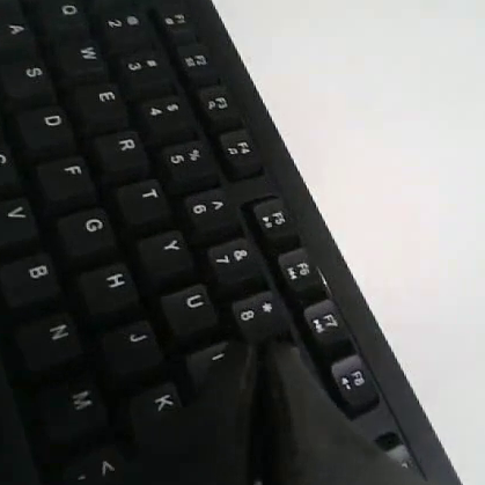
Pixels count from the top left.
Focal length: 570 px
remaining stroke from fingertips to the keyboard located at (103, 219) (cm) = 6.5
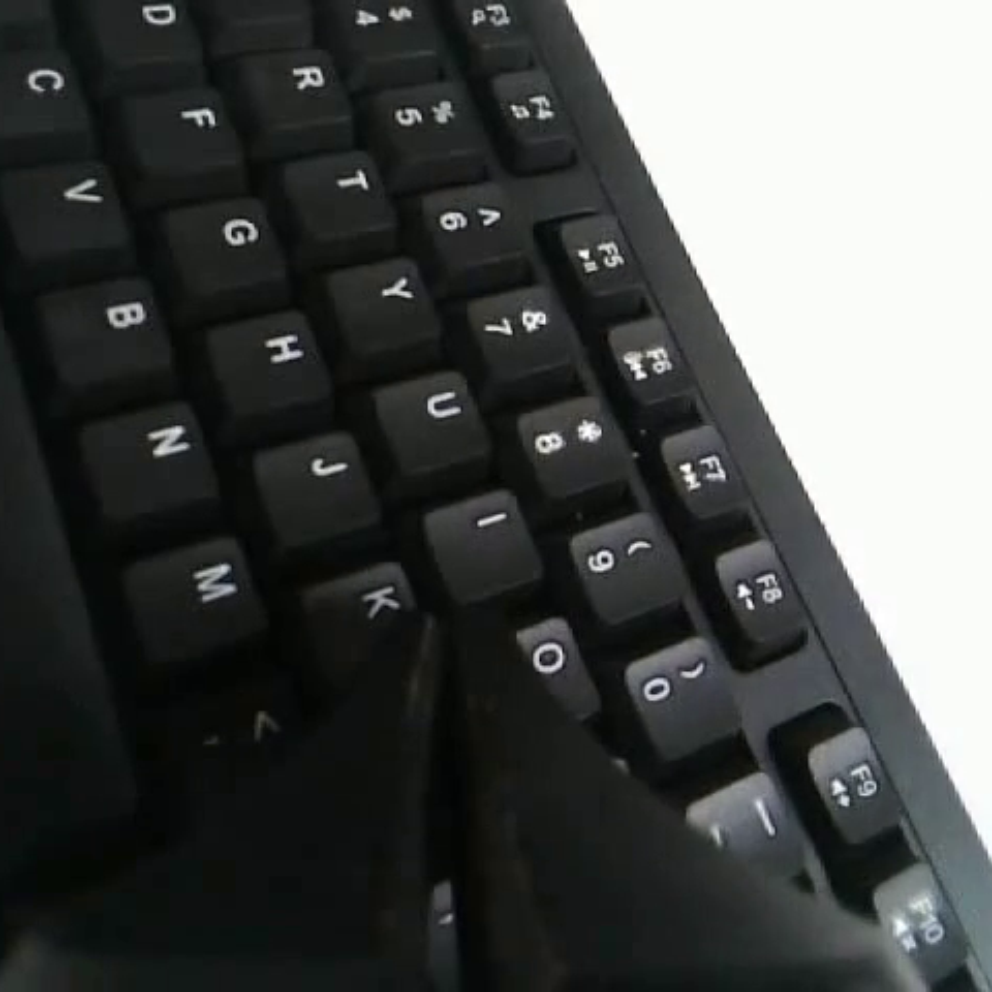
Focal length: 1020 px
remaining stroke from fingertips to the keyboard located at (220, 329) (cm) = 3.7
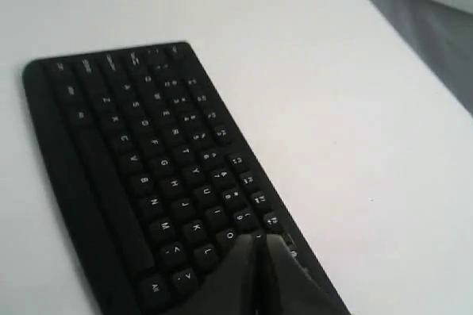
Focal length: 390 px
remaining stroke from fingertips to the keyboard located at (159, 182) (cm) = 16.2
